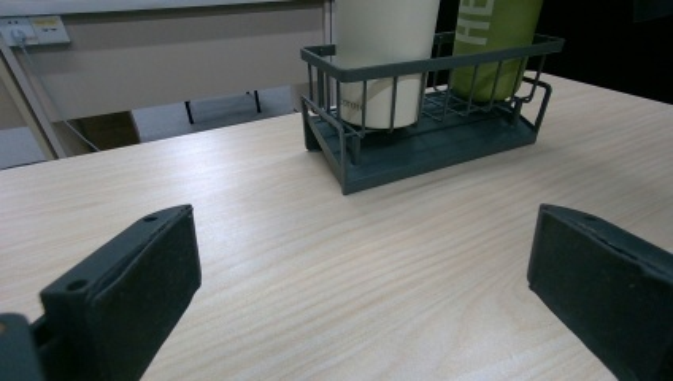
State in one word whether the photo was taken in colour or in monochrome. Colour
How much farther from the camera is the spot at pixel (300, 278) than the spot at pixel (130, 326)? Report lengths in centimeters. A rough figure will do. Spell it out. fifteen centimetres
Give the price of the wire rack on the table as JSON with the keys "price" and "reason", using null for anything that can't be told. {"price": null, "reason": "The photo doesn't show what the rack cost."}
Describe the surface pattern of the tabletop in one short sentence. The tabletop has a pale wood-grain pattern.
